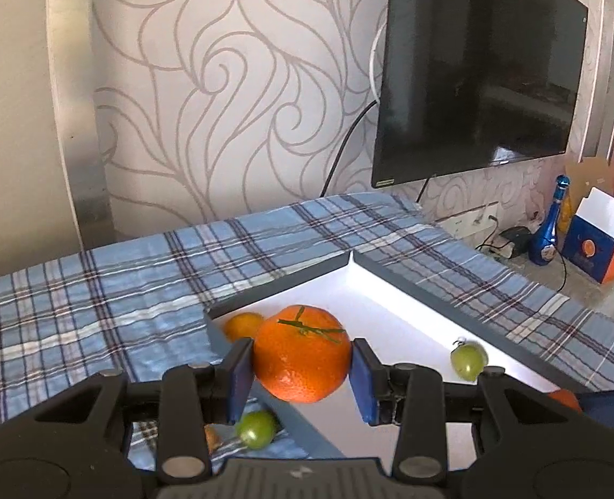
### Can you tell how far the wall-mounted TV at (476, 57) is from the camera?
71.5 centimetres

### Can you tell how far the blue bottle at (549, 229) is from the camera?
115.6 centimetres

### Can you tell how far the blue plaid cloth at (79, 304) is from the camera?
37.1 centimetres

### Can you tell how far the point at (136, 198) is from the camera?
57.7 centimetres

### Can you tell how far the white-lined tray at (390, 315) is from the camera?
38.5 centimetres

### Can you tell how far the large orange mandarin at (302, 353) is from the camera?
13.2 centimetres

